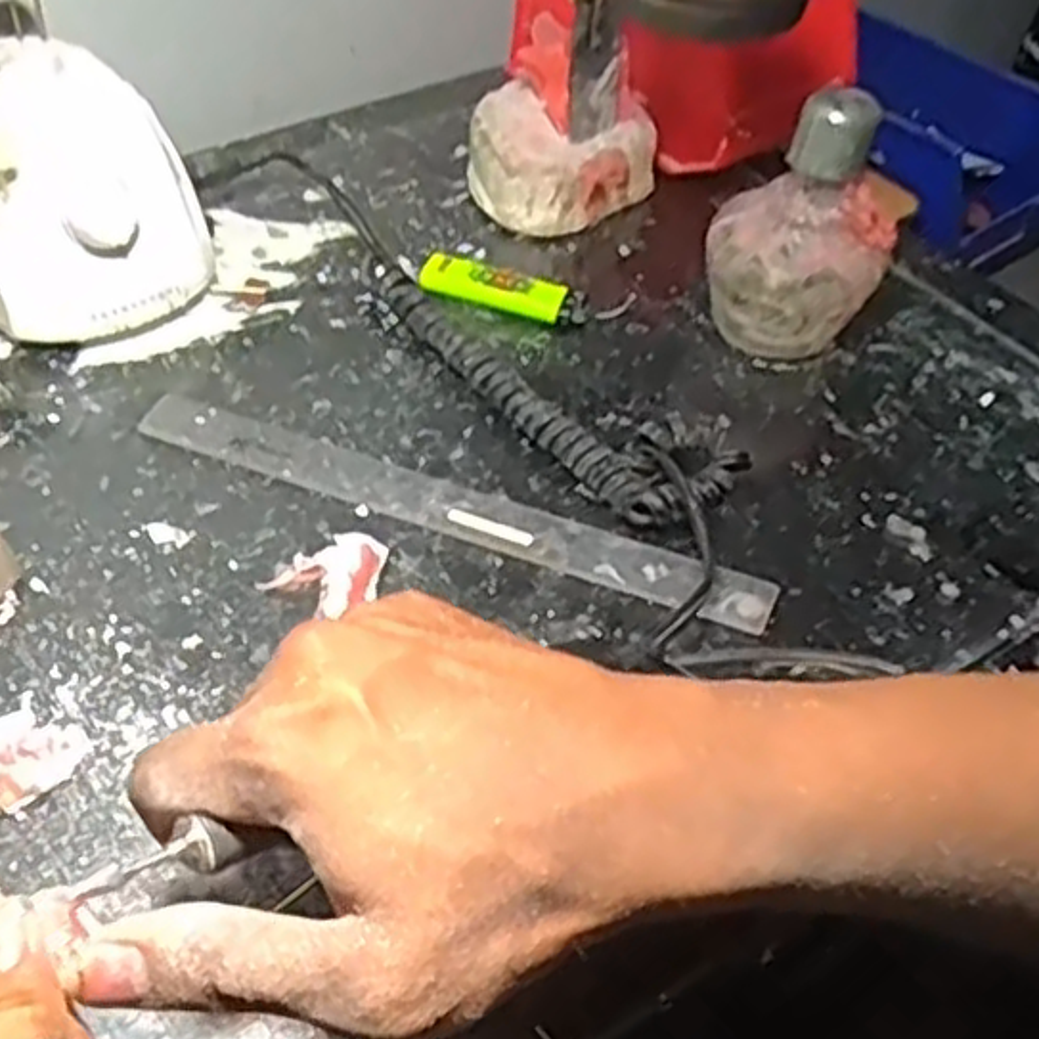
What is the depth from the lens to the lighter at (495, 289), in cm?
54.4
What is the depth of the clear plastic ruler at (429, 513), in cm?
45.9
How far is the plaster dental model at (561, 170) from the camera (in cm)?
59.2
